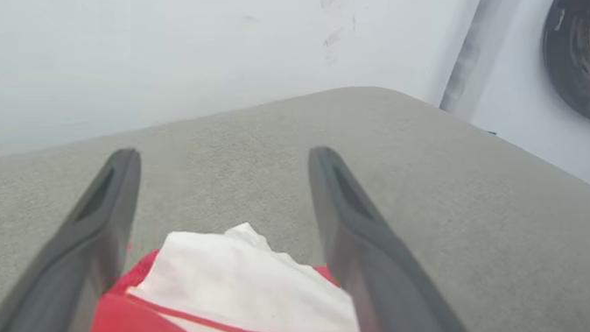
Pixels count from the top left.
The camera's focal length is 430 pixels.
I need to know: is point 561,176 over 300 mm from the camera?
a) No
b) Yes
b) Yes
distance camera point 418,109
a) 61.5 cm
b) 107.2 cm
a) 61.5 cm
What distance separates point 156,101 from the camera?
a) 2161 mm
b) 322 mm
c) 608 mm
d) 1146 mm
c) 608 mm
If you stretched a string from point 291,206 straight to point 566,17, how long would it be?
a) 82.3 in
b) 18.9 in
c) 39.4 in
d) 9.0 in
c) 39.4 in
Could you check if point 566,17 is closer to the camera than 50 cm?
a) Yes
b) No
b) No
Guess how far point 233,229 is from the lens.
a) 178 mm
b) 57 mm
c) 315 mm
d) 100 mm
c) 315 mm
